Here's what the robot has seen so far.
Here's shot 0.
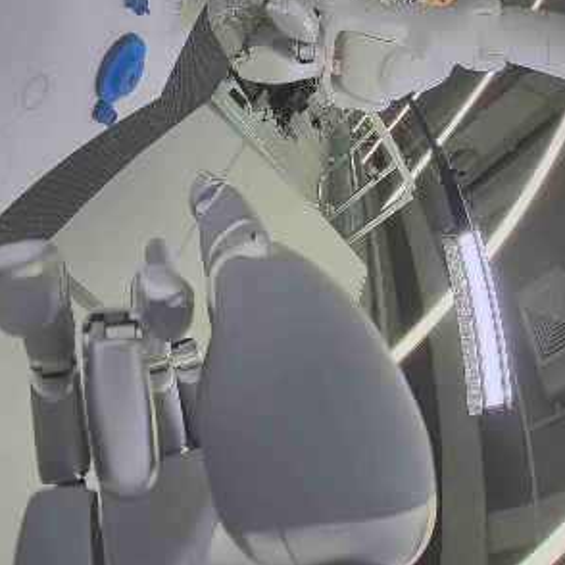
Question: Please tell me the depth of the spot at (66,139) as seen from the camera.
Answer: ~18.1 centimetres

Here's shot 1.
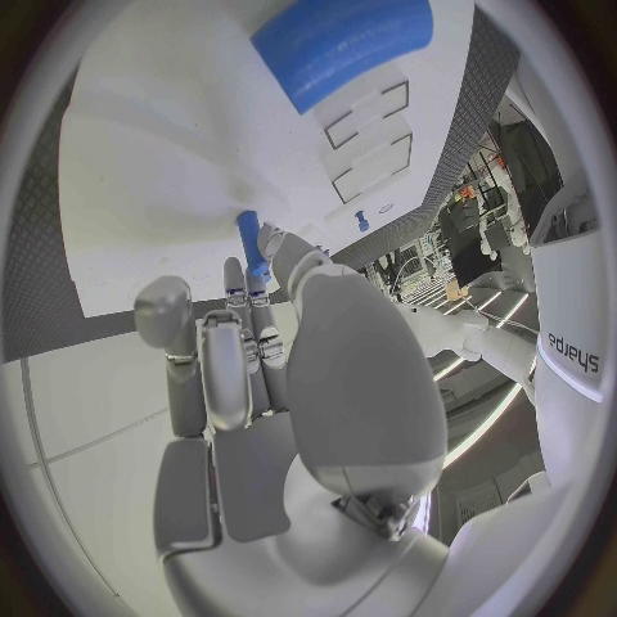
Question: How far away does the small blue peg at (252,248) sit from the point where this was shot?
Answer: ~11.7 centimetres

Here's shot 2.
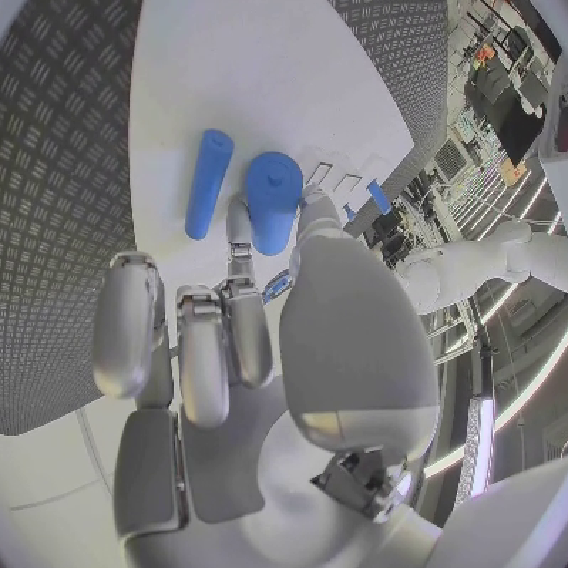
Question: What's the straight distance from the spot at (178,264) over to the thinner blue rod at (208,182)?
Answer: ~7.9 centimetres

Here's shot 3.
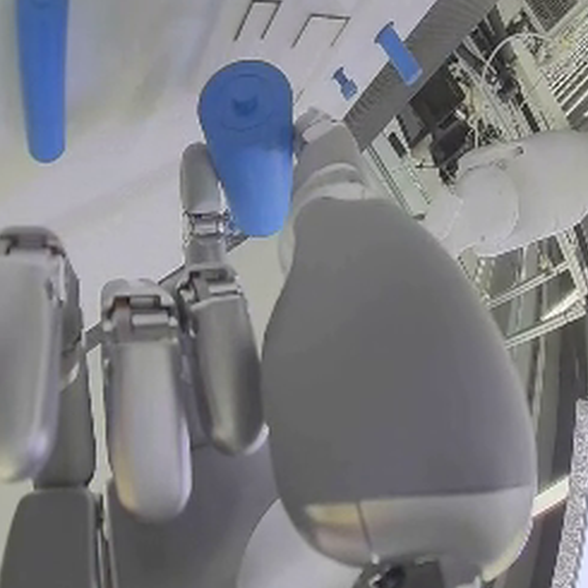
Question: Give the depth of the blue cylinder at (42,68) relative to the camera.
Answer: ~6.1 centimetres

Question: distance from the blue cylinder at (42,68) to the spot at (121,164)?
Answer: ~8.9 centimetres

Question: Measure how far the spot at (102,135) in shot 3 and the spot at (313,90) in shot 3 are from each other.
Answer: ~17.2 centimetres

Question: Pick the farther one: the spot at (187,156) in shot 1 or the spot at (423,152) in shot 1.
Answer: the spot at (423,152) in shot 1

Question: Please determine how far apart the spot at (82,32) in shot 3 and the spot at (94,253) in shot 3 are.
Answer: ~14.9 centimetres

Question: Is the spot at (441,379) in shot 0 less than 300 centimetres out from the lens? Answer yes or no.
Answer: yes

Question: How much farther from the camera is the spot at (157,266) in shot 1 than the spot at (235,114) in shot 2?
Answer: 6.4 centimetres

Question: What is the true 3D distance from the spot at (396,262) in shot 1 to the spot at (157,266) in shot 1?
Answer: ~83.3 centimetres

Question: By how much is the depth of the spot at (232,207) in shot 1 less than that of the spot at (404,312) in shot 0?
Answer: 207.9 centimetres

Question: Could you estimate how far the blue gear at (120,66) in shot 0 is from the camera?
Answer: ~17.8 centimetres

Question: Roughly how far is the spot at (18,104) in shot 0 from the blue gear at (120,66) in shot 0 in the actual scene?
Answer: ~10.6 centimetres

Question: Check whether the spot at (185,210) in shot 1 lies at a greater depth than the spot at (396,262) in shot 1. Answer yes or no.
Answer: no

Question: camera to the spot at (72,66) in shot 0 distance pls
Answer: ~13.0 centimetres

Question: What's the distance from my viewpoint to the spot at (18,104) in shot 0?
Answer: ~9.9 centimetres

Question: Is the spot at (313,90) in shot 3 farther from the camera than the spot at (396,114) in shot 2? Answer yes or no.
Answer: yes

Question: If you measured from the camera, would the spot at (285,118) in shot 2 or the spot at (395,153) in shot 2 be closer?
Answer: the spot at (285,118) in shot 2

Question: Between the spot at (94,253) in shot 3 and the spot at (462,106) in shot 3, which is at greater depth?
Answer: the spot at (462,106) in shot 3

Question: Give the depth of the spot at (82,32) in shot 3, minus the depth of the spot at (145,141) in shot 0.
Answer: -36.4 centimetres

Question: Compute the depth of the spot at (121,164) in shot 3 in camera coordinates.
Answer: ~14.7 centimetres

